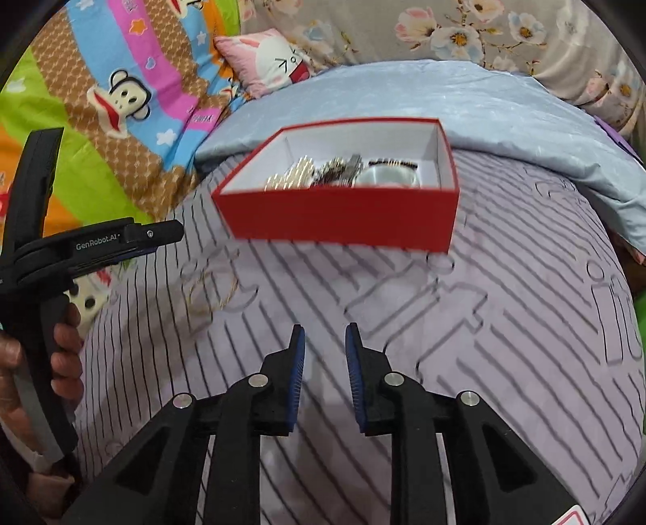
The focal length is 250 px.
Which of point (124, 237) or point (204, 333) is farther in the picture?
point (204, 333)

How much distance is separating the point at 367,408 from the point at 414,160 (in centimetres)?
32.6

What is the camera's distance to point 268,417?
65mm

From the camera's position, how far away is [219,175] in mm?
417

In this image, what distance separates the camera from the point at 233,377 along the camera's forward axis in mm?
172

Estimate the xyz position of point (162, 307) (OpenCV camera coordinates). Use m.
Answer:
(-0.180, 0.039, 0.234)

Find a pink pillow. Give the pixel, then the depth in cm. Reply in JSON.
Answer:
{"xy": [270, 60], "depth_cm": 69.0}

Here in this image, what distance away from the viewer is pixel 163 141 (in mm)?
461

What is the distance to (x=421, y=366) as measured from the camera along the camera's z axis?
5.80 inches

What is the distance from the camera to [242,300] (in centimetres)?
21.8

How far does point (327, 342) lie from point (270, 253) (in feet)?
0.373

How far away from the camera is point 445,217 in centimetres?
16.9

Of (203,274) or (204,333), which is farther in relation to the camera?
(203,274)

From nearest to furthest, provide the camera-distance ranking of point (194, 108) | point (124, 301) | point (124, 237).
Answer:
point (124, 237), point (124, 301), point (194, 108)

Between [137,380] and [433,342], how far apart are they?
0.271m

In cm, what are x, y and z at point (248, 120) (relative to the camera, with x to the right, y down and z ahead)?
(-19.4, -38.7, 53.3)

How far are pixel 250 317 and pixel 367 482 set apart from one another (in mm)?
156

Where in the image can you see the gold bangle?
(212,292)

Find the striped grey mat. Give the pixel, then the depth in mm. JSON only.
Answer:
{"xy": [504, 343], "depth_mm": 137}

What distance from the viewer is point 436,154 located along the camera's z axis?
0.945 feet
